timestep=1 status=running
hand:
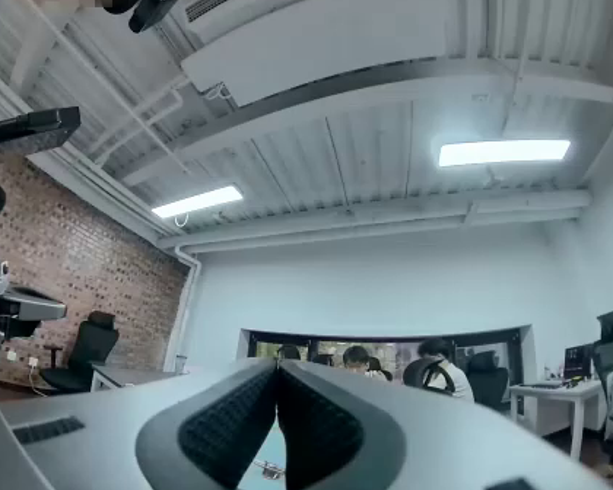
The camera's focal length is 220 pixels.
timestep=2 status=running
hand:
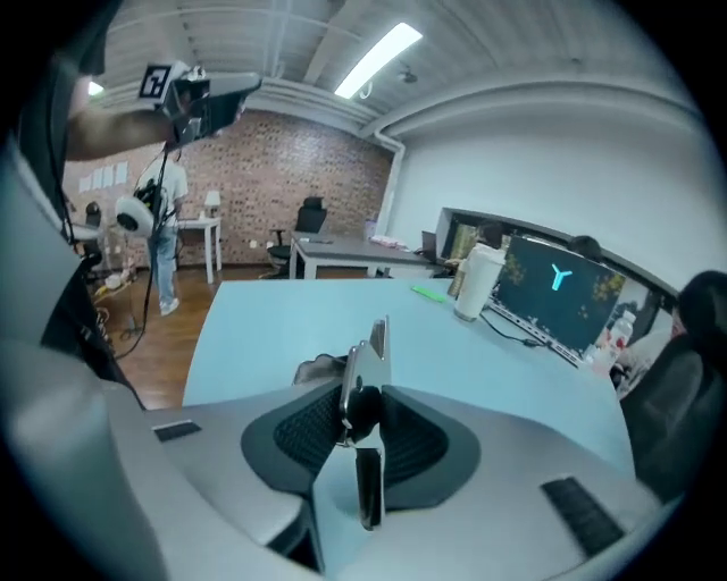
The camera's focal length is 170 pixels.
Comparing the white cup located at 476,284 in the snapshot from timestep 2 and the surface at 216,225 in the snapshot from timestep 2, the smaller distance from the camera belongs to the white cup located at 476,284 in the snapshot from timestep 2.
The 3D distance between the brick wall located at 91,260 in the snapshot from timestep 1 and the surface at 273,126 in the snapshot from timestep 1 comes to 7.7 ft.
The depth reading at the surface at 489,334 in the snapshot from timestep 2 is 1.1 ft.
